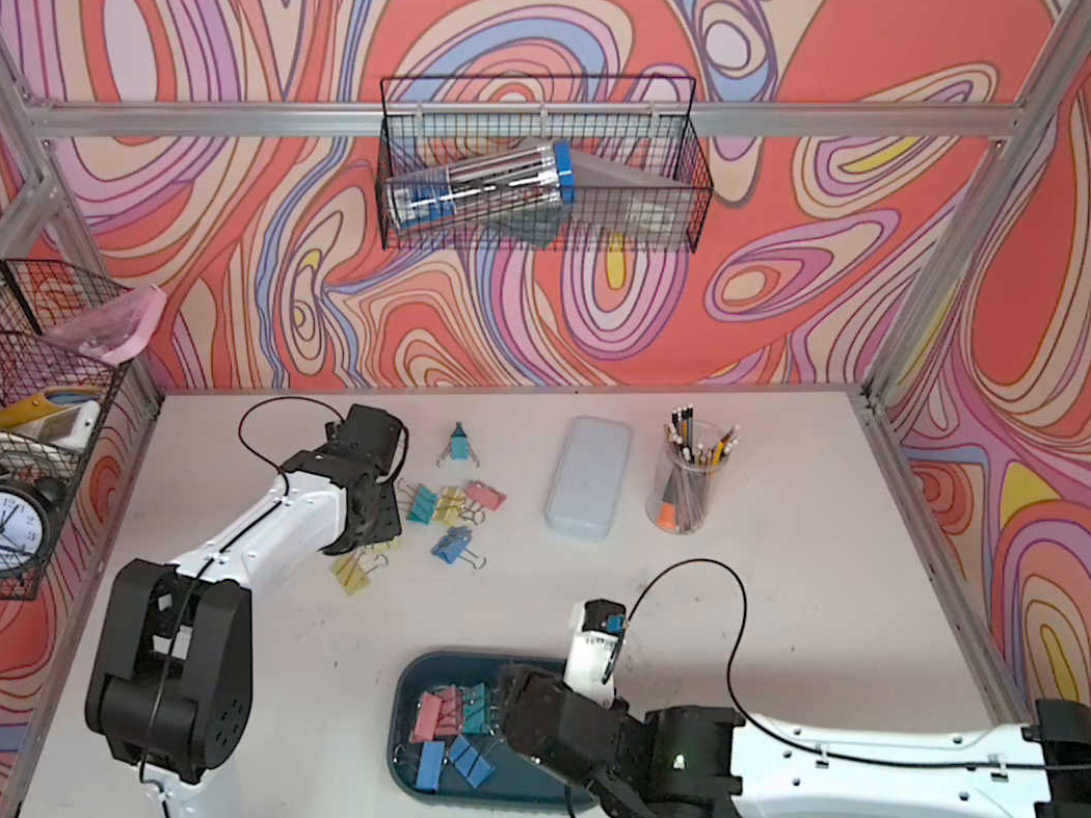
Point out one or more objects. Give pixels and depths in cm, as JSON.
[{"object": "pink binder clip", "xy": [489, 499], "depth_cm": 107.9}, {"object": "yellow white box in basket", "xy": [69, 419], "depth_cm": 74.8}, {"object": "clear pen cup", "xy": [691, 455], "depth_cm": 93.3}, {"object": "pink item in basket", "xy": [114, 330], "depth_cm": 78.6}]
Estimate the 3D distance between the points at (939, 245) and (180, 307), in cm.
109.3
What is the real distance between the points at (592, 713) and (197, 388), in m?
0.936
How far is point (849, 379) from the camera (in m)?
1.273
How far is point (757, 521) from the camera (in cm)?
107.4
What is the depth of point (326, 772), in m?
0.876
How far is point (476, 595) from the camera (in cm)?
101.7
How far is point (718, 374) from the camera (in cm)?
125.6
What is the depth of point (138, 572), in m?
0.514
